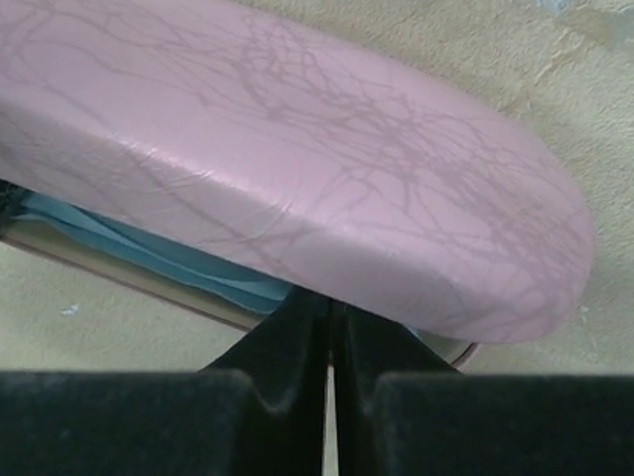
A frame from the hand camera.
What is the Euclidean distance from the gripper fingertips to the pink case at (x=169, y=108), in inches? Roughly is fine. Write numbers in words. three inches
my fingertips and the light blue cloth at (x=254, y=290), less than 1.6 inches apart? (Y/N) Y
